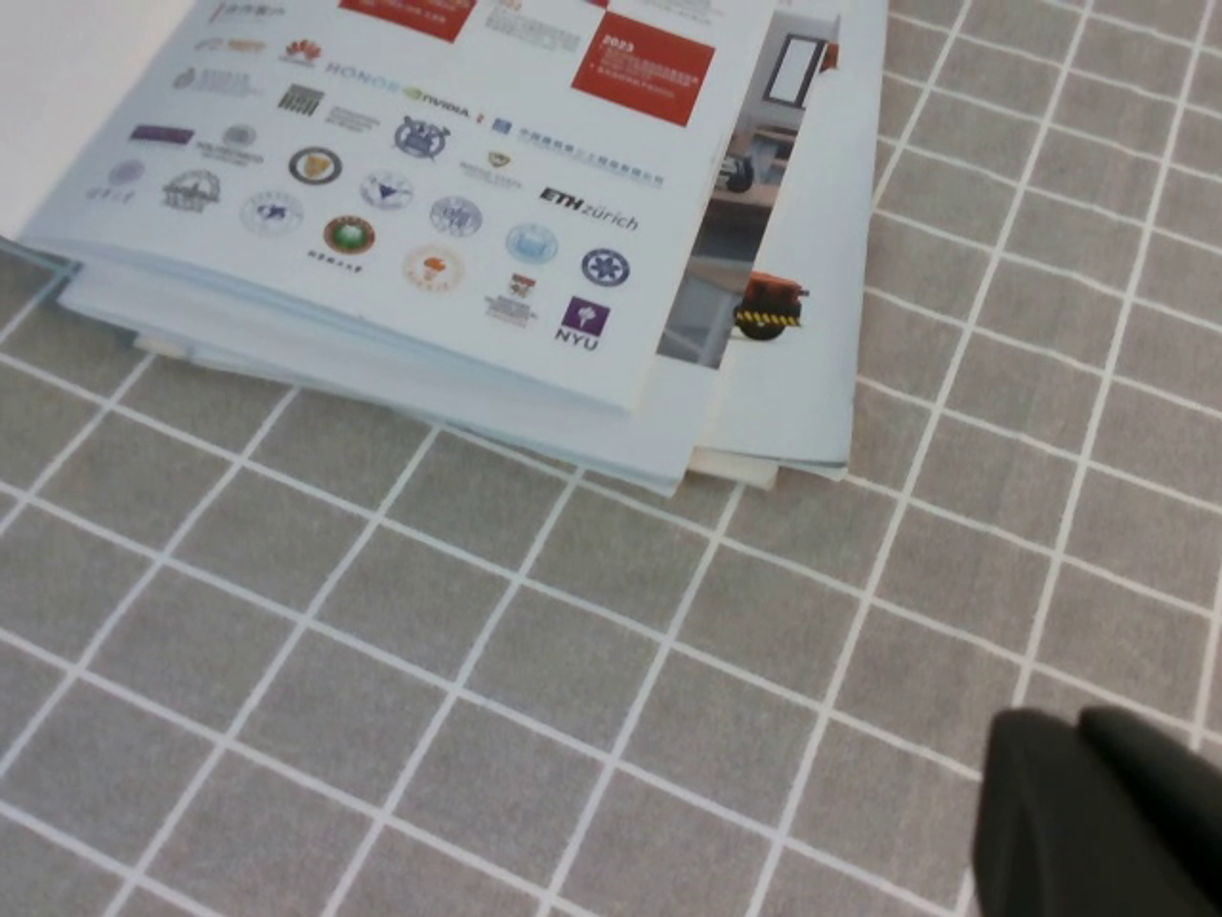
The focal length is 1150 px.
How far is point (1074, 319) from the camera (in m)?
0.408
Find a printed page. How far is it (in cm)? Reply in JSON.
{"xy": [472, 176], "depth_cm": 40.1}
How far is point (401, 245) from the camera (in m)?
0.382
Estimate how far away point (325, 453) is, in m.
0.360
